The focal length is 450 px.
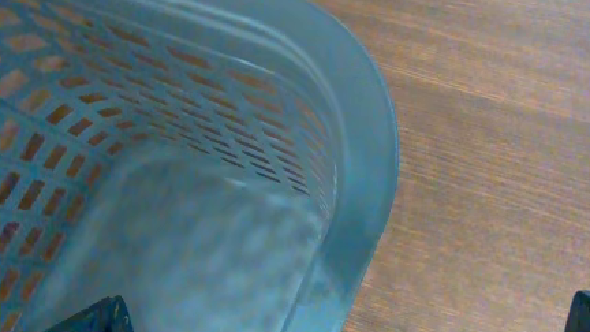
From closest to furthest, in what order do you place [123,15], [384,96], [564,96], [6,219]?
[384,96] < [123,15] < [6,219] < [564,96]

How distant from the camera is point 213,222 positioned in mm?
421

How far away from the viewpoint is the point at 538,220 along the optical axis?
387mm

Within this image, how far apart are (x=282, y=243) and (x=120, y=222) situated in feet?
0.52

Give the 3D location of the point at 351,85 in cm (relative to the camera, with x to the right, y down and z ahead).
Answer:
(2.0, -2.7, 14.9)

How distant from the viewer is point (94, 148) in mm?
420

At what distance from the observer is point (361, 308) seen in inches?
15.70

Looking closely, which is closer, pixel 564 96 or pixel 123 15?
pixel 123 15

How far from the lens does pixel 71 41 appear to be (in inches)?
11.22

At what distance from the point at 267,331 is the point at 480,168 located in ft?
0.81

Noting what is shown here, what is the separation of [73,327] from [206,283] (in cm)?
33.2

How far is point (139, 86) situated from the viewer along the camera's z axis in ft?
1.01

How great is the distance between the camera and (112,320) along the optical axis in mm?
96

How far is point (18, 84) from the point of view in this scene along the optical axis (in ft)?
1.11

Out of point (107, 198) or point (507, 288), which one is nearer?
point (507, 288)

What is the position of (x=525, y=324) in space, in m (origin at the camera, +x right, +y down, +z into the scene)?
(0.202, 0.140, 0.366)

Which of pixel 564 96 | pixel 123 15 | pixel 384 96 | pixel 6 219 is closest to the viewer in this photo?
pixel 384 96

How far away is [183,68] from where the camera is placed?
233 millimetres

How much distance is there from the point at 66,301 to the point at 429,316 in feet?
1.08

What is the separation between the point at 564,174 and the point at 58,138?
1.465 ft

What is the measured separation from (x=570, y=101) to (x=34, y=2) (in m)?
0.44

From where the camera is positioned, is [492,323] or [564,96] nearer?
[492,323]

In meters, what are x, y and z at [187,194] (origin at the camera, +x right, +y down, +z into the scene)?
(-0.099, 0.027, 0.434)
